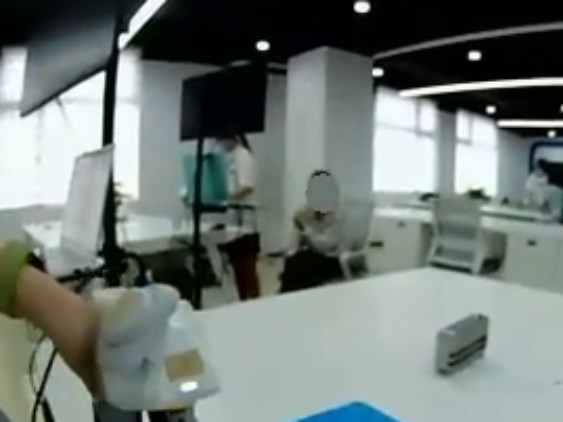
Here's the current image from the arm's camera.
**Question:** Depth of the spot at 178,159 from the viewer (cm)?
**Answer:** Roughly 467.4 centimetres

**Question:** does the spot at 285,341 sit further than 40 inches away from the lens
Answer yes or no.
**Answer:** No

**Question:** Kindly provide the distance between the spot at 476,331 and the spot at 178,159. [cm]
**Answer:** Roughly 437.4 centimetres

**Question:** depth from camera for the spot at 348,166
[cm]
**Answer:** Roughly 446.5 centimetres

